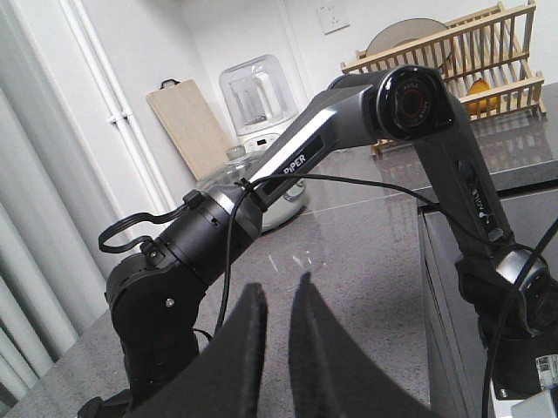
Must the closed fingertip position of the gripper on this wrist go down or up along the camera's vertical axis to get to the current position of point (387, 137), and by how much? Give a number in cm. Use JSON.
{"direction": "up", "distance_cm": 7.7}

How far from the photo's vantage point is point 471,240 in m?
0.46

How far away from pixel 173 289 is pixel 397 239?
1.638 ft

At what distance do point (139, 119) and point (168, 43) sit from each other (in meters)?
0.34

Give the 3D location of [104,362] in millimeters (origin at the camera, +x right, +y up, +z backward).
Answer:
(-278, -271, -687)

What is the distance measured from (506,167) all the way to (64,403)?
83.5 centimetres

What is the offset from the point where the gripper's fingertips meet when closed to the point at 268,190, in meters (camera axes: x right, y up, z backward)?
(-0.008, 0.034, -0.225)

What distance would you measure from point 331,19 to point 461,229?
1033mm

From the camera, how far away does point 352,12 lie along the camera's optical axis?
129.7 cm

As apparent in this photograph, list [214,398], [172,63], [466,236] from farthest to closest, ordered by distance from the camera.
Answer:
[172,63] > [466,236] > [214,398]

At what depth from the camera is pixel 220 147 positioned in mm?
1327

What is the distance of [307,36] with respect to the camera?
1.35 metres

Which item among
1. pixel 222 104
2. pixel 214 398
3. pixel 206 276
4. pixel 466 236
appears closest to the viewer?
pixel 214 398

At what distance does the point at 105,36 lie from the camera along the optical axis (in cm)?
102.9

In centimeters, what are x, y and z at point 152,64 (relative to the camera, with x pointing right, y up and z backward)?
(-34.8, 34.7, -118.2)

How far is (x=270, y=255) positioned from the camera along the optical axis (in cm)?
83.2

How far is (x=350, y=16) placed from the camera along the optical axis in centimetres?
130.2

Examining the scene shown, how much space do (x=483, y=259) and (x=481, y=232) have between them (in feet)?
0.13

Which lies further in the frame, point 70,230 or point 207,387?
point 70,230

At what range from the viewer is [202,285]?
32.5 cm

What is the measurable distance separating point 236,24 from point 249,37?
0.189 ft

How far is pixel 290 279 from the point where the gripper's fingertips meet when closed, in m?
0.62

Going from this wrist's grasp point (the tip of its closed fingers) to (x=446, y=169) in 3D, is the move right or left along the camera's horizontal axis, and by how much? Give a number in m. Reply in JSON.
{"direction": "right", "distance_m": 0.167}

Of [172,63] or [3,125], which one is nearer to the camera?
[3,125]

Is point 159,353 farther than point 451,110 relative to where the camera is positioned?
No

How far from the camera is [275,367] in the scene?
545 mm

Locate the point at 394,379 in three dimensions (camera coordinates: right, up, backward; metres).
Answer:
(0.123, -0.201, -0.463)
